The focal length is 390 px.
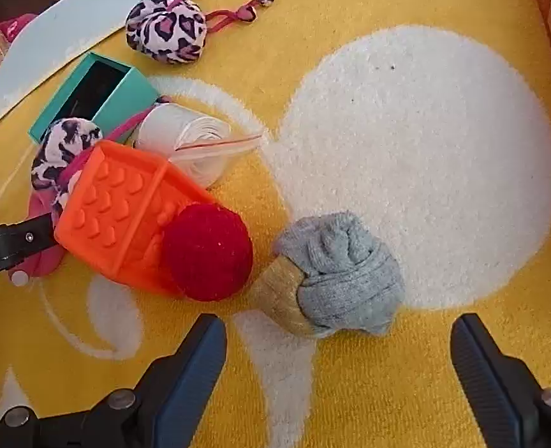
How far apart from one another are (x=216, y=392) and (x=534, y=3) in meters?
0.278

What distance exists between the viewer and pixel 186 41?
0.223 m

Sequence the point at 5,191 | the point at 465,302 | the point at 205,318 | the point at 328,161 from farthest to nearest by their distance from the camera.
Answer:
the point at 5,191 → the point at 328,161 → the point at 465,302 → the point at 205,318

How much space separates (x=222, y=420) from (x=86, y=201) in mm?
116

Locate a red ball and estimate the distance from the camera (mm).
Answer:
[208, 251], 154 mm

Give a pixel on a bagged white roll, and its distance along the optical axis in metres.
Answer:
[185, 138], 0.175 metres

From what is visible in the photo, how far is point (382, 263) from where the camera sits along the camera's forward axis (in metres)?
0.133

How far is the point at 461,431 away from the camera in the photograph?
121 millimetres

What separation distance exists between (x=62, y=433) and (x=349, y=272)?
101 mm

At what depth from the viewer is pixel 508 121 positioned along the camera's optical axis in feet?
0.511

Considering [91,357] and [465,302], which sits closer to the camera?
[465,302]

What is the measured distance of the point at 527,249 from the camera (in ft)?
0.444

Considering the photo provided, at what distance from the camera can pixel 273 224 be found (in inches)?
7.21

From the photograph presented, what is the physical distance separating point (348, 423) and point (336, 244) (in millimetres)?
74

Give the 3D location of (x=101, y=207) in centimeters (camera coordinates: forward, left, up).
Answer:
(16.1, 7.7, 0.7)

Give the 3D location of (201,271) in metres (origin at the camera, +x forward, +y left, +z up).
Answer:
(0.156, 0.030, -0.019)

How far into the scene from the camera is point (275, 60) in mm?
222

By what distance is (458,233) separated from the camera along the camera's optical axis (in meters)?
0.149

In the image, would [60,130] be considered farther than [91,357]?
No

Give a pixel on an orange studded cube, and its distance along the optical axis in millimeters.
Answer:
(122, 215), 154 millimeters
